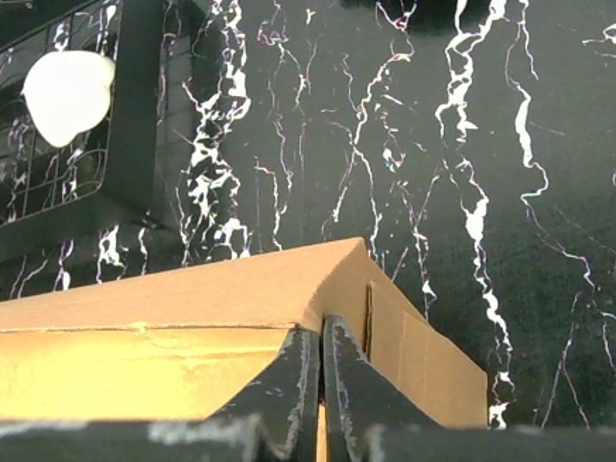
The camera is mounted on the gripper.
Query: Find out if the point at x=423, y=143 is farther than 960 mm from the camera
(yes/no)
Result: No.
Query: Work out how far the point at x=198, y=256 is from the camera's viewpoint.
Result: 44.5 cm.
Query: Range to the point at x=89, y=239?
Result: 51.3 cm.
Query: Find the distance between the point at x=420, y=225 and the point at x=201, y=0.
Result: 34.3 cm.
